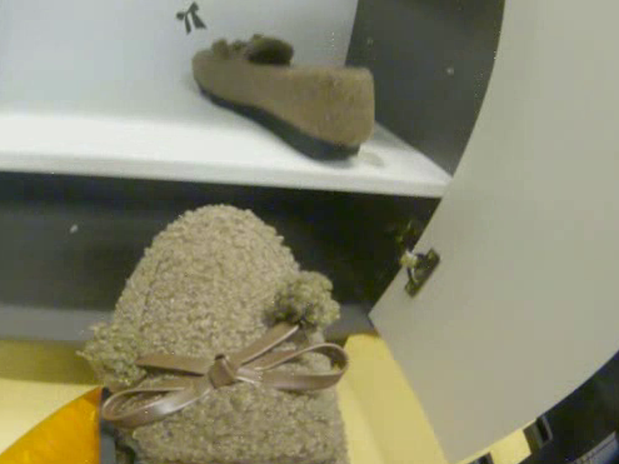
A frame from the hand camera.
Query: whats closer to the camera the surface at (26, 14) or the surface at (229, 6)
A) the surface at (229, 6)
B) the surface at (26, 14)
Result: B)
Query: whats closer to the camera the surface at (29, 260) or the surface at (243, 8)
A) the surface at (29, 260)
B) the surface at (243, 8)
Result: A)
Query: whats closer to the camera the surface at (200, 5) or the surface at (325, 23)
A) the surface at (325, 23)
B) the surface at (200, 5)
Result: B)
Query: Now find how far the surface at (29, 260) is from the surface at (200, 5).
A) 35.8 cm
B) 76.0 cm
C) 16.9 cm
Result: A)
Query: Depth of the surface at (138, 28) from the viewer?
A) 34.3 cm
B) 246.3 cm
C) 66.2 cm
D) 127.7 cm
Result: A)
